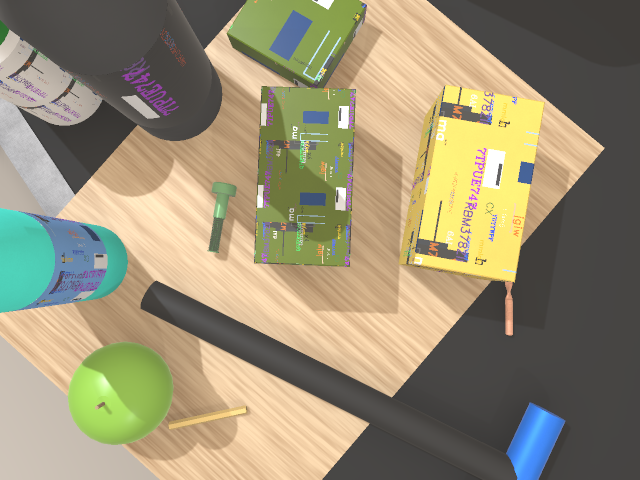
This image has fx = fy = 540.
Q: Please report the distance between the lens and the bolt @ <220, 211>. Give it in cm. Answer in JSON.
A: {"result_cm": 41.7}
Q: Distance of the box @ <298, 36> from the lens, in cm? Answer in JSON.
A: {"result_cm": 40.9}
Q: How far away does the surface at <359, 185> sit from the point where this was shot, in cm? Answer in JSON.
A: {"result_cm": 43.1}
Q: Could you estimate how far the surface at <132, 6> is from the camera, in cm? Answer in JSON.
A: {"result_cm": 24.9}
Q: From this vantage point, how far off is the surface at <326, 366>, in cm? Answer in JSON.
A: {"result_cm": 40.8}
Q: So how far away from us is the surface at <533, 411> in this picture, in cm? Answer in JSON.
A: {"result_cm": 40.1}
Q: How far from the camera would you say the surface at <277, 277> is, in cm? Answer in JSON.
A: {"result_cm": 42.8}
